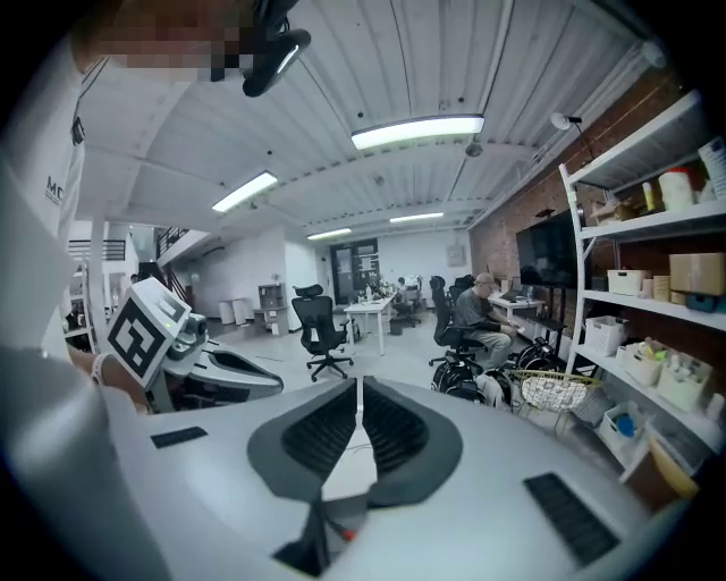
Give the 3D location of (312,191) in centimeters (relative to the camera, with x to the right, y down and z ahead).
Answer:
(-86.1, -169.7, 260.1)

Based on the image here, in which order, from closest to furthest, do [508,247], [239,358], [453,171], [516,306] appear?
[239,358] → [516,306] → [453,171] → [508,247]

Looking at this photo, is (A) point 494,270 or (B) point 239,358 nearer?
(B) point 239,358

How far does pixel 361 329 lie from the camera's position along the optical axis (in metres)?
3.47

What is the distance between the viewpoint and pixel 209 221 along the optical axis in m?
2.68

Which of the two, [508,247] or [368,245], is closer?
[508,247]

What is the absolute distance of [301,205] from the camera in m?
3.09

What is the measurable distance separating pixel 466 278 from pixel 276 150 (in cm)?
338.6

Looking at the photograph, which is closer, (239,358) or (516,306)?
(239,358)

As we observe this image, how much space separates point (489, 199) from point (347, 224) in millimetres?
3365

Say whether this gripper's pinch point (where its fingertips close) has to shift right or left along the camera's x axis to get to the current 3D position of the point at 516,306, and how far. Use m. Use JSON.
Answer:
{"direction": "right", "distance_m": 1.955}

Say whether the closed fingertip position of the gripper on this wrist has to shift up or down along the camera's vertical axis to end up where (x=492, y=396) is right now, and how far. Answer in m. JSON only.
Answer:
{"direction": "down", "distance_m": 0.692}

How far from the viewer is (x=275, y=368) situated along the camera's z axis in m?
2.14

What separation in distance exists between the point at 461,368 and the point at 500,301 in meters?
1.49

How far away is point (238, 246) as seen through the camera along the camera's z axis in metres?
3.91

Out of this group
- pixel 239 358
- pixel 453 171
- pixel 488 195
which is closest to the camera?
pixel 239 358

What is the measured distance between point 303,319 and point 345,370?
859mm

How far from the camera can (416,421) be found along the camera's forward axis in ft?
0.21

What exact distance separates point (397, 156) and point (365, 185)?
0.88 meters

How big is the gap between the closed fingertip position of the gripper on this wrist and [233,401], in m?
0.14

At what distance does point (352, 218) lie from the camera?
389.4 cm

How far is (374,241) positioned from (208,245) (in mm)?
4843

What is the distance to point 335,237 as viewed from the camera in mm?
4620

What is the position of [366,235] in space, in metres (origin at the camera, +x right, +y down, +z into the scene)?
(0.103, -1.537, 4.587)

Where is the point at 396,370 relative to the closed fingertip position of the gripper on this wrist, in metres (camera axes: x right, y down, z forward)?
(0.418, 0.931, 1.878)

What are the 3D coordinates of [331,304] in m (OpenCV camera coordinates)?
(-0.333, 0.145, 1.788)

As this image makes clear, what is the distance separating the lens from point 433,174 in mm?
2316
